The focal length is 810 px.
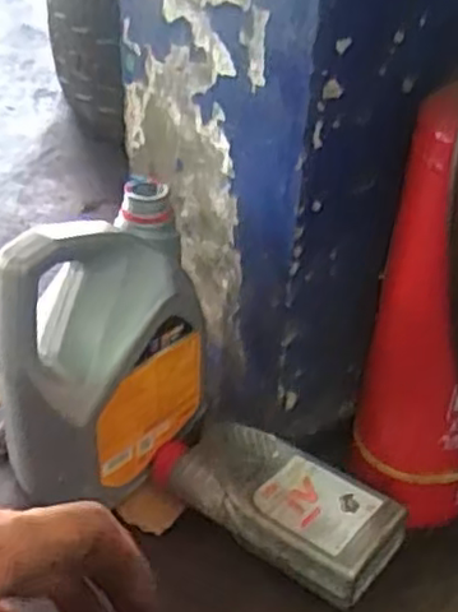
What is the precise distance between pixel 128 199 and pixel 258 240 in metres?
0.119

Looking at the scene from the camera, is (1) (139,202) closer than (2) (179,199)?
Yes

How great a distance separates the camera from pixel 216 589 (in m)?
0.692

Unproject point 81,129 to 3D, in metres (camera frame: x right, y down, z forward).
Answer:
(-0.257, -0.306, 1.470)

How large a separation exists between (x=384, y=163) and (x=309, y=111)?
79 mm

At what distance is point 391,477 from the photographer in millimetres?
753

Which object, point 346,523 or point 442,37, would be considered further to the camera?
point 346,523

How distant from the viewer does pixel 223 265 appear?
0.789 metres

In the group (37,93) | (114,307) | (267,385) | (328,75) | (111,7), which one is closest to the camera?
(328,75)

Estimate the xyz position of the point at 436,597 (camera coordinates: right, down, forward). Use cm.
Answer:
(18.6, 26.1, 70.2)

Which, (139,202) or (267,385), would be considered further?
(267,385)

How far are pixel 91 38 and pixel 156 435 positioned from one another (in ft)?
2.540

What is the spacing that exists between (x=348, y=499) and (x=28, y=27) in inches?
62.73

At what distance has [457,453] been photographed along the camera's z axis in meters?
0.707

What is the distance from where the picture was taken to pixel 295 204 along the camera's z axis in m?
0.666

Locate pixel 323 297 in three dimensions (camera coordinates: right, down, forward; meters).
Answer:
(0.084, -0.007, 0.718)

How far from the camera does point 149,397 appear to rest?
2.479 ft

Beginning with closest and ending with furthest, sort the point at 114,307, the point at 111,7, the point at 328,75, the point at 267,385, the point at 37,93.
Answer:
the point at 328,75
the point at 114,307
the point at 267,385
the point at 111,7
the point at 37,93

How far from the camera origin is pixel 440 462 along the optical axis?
2.348 ft

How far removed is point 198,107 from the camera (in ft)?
2.429

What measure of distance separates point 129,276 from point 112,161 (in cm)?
76.0

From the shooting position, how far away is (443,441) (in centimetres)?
70.5

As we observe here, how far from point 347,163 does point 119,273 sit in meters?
0.204
